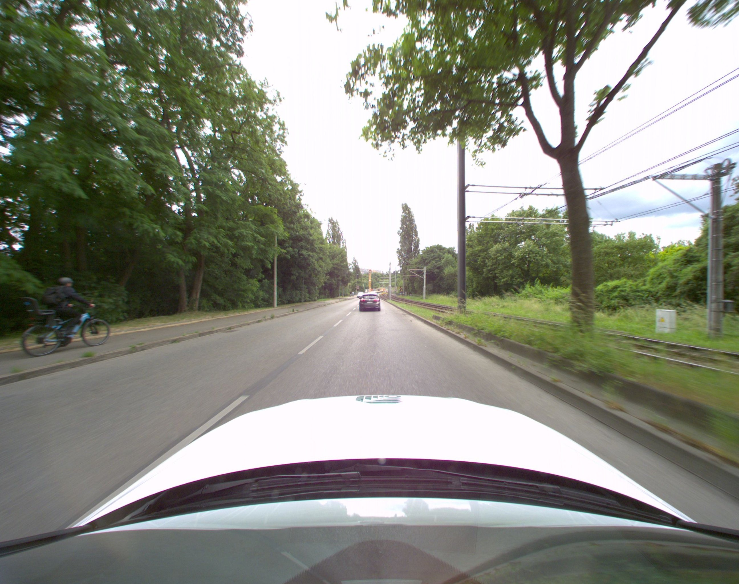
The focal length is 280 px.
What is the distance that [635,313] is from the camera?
53.5 ft

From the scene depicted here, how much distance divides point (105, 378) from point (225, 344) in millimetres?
3457

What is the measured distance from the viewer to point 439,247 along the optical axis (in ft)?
216

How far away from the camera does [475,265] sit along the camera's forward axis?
40214 millimetres

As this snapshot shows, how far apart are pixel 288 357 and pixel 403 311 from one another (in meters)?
15.8

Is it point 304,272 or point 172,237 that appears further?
point 304,272

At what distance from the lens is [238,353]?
734cm

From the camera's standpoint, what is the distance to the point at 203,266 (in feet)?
57.5

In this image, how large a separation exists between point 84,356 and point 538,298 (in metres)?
10.2

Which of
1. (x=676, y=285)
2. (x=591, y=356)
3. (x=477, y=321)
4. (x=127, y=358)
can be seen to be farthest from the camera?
(x=676, y=285)

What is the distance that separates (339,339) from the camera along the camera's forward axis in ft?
31.0

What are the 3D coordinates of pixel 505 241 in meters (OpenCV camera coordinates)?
(20.05, -7.39, 42.44)

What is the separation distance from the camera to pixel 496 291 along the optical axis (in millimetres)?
41776

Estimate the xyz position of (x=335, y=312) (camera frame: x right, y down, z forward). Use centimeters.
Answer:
(-328, 179, 2315)

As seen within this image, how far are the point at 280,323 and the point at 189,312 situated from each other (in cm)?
597

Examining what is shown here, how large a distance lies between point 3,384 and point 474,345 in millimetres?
9683

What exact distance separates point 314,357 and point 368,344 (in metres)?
1.99

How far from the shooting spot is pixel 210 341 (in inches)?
368

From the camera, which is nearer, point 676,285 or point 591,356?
point 591,356

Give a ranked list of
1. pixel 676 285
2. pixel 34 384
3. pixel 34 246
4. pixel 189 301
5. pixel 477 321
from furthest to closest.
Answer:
pixel 676 285 → pixel 189 301 → pixel 34 246 → pixel 477 321 → pixel 34 384

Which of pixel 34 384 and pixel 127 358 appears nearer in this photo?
pixel 34 384

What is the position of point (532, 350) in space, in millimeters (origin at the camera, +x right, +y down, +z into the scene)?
(3126, 1175, 5485)

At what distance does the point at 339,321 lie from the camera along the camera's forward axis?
15.3m
